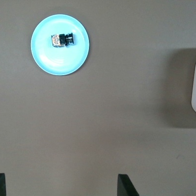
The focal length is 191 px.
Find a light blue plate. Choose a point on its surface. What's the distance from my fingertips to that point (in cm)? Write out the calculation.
Where the fingertips would meet: pixel (61, 184), depth ≈ 16.4 cm
Light blue plate: pixel (57, 62), depth ≈ 62.1 cm
Ahead = object depth - fingertip depth = 62.1 - 16.4 = 45.7 cm
Right of the fingertips ≈ -4.2 cm
Down from the fingertips ≈ -22.7 cm
Distance = √(ahead² + right² + down²) = √(45.7² + (-4.2)² + (-22.7)²) = 51.2 cm
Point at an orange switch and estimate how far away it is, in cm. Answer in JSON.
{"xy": [63, 39], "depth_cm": 59.0}
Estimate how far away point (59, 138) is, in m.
0.672
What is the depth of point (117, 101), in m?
0.638
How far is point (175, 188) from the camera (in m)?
0.680
